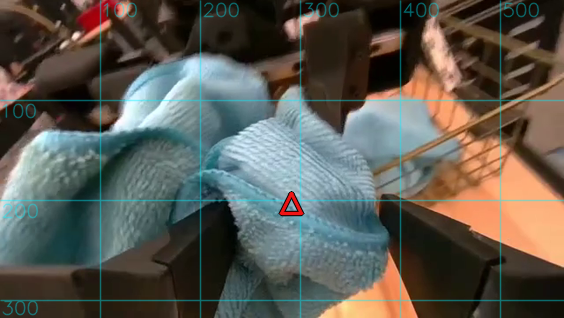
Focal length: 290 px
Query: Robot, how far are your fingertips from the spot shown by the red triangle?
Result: 2.2 centimeters
